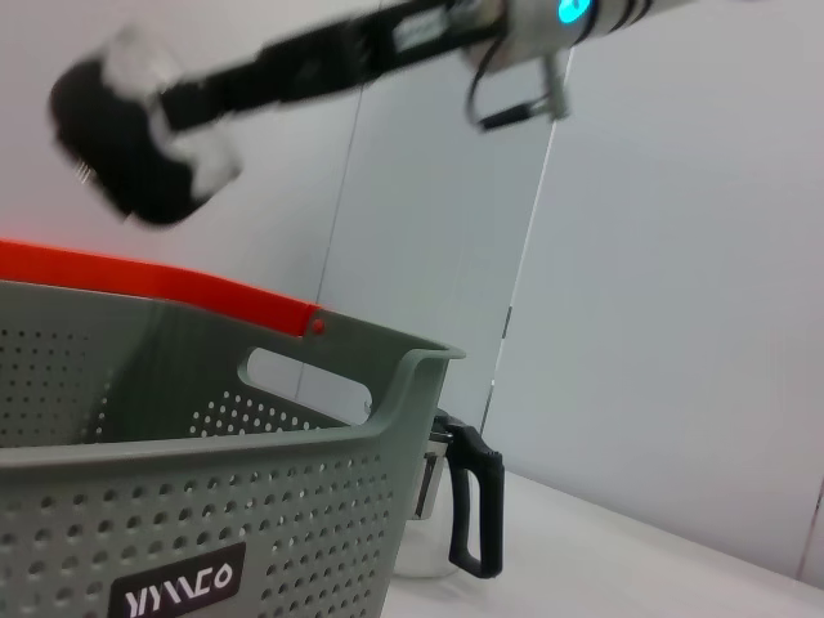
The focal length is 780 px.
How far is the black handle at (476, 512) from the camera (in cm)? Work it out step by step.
Actual span ≈ 10.9 cm
Edges: (471, 427), (481, 577)
Span in pixels = √((481 − 471)² + (577 − 427)²) = 150 px
Depth = focal length × actual span ÷ span in pixels = 780 × 10.9 ÷ 150 = 56.7 cm
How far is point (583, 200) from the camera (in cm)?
96.1
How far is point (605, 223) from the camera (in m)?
0.95
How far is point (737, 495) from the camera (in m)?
0.87
